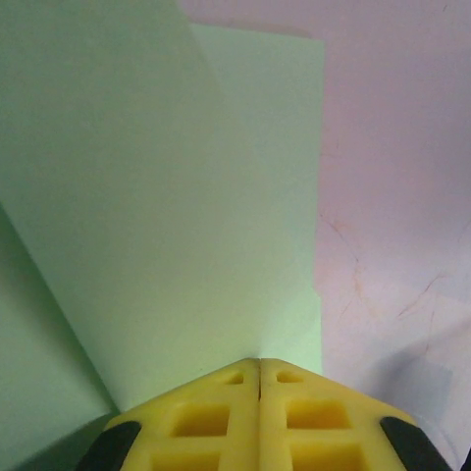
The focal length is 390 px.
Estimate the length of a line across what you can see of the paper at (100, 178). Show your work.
Actual size ≈ 4.0 cm
Opposite edges: (13, 224), (227, 112)
Size in pixels = √((227 − 13)² + (224 − 112)²) = 242 px
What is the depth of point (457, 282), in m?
0.19
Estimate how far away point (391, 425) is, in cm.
6.1
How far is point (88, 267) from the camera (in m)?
0.06
